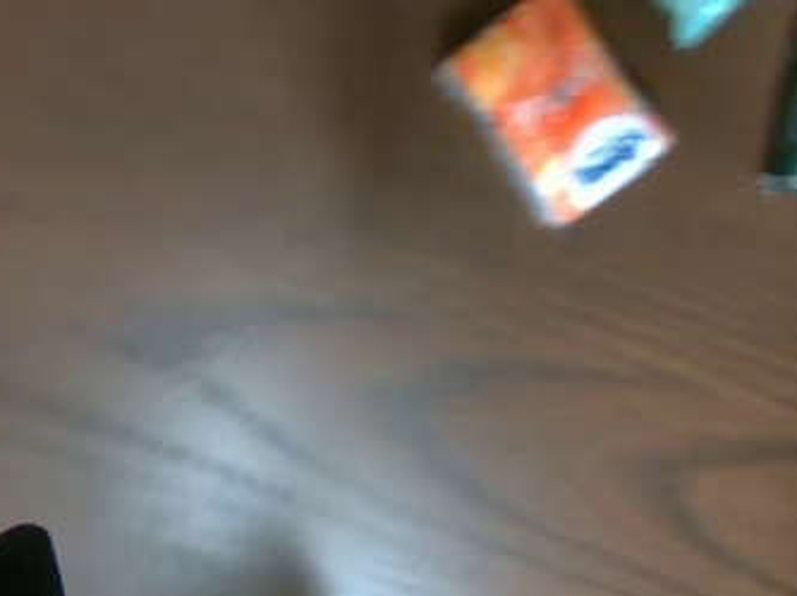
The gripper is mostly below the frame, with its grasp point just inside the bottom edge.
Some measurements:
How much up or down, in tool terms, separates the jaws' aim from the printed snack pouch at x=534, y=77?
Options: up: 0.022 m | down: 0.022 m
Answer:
up: 0.022 m
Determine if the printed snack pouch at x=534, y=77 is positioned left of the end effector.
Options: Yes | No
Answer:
No
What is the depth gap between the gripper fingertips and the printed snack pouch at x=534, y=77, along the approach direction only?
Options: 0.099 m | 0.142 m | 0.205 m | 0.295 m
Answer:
0.205 m
